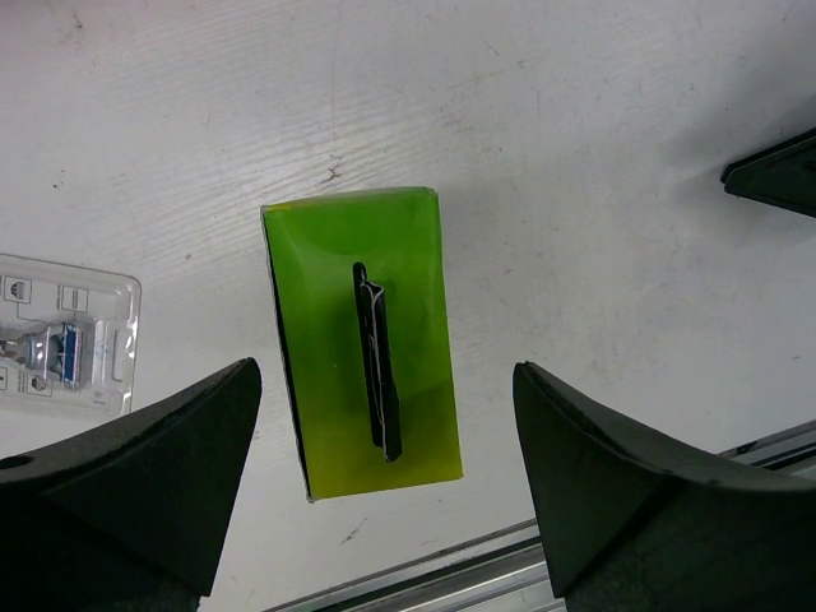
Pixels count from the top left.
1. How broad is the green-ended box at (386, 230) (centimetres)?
Around 5.2 centimetres.
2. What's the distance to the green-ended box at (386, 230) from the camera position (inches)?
Around 5.9 inches.
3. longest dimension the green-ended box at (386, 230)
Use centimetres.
Around 9.5 centimetres.
